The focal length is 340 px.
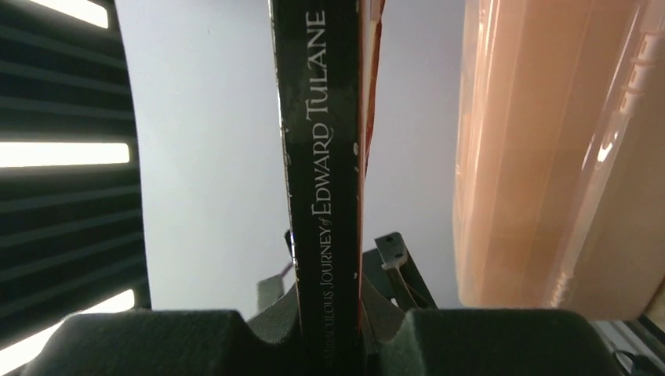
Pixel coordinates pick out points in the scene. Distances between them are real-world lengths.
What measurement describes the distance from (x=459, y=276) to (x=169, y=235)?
24.95 inches

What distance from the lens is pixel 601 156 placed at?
0.29 meters

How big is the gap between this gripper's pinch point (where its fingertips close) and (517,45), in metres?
0.24

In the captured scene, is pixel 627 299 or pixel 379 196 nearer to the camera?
pixel 627 299

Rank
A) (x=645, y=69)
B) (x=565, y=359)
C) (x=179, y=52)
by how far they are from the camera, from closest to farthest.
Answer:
1. (x=565, y=359)
2. (x=645, y=69)
3. (x=179, y=52)

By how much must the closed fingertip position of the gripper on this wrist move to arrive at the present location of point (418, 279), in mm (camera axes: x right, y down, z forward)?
(61, 28, 104)

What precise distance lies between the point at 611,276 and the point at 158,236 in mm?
826

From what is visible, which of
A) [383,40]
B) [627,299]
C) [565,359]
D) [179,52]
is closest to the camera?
[565,359]

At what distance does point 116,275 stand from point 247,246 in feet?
5.48

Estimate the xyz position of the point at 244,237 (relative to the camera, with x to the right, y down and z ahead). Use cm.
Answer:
(-20.1, 9.7, 72.6)

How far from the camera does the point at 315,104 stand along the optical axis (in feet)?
0.19

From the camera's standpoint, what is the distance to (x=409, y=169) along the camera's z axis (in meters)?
0.64

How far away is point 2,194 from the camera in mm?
1555

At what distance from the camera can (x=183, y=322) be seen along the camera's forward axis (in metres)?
0.03

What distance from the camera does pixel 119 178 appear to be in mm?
1918

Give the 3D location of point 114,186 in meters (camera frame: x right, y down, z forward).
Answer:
(-1.271, -0.031, 1.917)

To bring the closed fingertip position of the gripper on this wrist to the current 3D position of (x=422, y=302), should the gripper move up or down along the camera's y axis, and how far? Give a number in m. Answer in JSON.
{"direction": "down", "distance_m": 0.040}

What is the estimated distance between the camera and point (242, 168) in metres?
0.70

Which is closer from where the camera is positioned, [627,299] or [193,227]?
[627,299]

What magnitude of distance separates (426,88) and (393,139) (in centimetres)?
10.6

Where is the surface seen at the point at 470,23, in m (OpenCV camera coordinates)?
(0.139, -0.178, 0.357)

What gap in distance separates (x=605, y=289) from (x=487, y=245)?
0.14m

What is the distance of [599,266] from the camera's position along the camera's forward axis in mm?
356

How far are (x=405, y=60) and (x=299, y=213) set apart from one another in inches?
23.47

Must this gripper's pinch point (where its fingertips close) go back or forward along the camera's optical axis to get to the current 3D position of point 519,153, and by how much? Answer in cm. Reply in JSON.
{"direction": "forward", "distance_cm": 16.6}

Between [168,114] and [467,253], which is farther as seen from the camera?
[168,114]

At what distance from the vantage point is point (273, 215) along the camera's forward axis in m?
0.70
